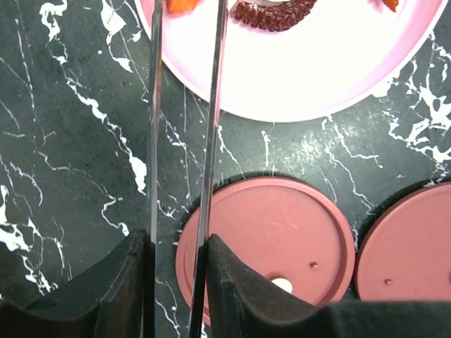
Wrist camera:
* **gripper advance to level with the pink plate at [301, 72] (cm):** 14.0
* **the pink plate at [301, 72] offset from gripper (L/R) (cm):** right by 8.7
